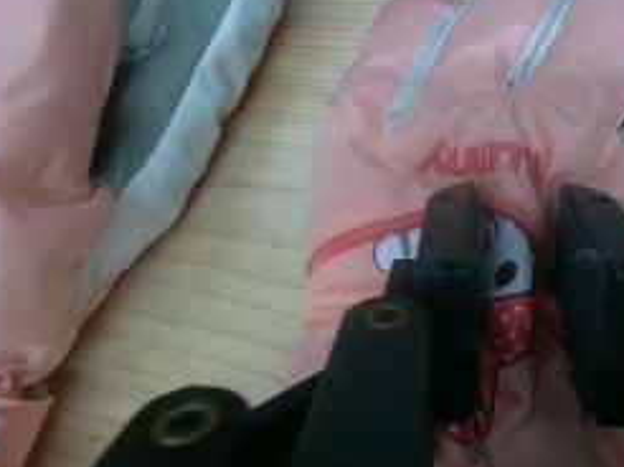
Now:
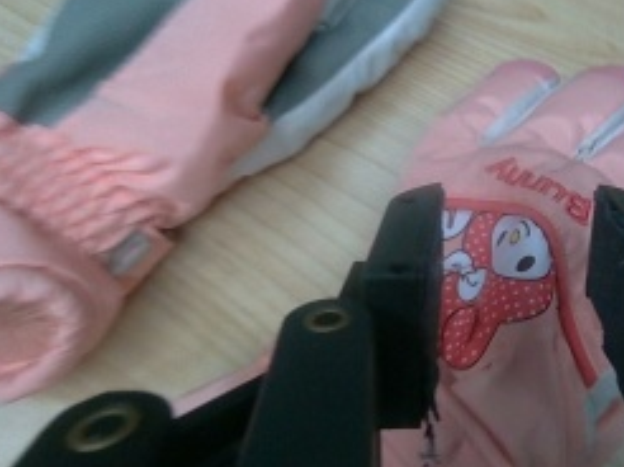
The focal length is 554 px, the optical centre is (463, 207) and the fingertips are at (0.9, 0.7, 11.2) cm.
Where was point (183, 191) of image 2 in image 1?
[15, 333]
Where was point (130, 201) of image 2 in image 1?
out of view
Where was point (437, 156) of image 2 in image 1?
[343, 156]
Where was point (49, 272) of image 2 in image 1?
out of view
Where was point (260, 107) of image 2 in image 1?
[83, 182]
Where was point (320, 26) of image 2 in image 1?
[143, 50]
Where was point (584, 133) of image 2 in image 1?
[510, 57]
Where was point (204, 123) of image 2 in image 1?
out of view
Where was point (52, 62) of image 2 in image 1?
out of view
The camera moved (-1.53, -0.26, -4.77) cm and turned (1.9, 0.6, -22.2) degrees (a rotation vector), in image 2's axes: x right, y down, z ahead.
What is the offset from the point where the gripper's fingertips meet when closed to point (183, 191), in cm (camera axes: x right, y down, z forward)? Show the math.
In image 1: (15, 333)
Lens distortion: small
With the camera's turn undone = (15, 333) rotated by (-1.9, -0.6, 22.2) degrees = (-14, 171)
Shift in x = -14 - 183 = -197 px
Pixels from centre = -14 - 463 = -477 px
Depth = (focal length · move right - pixels from centre · move ahead) / shift = (554 · (-1.53) - (-477) · (-4.77)) / (-197) = (-847.62 - 2275.29) / (-197) = -3122.91 / (-197) = 15.9 cm
Right of the camera = (x - centre x) · depth / focal length = (183 - 463) · 15.9 / 554 = -8.0 cm
Down from the camera = (y - centre y) · depth / focal length = (191 - 207) · 15.9 / 554 = -0.5 cm
Offset = (right, down, depth) - fingertips = (-8.0, -0.5, 15.9) - (0.9, 0.7, 11.2) = (-8.9, -1.2, 4.7) cm
Between the fingers? no
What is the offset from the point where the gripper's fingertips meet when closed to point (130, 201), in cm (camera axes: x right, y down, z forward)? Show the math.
In image 1: out of view, so can't triangulate
Depth by eye ≈ 15.0 cm
Right of the camera = (x - centre x) · depth / focal length = (130 - 463) · 15.0 / 554 = -9.0 cm
Down from the camera = (y - centre y) · depth / focal length = (201 - 207) · 15.0 / 554 = -0.2 cm
Offset = (right, down, depth) - fingertips = (-9.0, -0.2, 15.0) - (0.9, 0.7, 11.2) = (-9.9, -0.9, 3.8) cm
Between the fingers? no
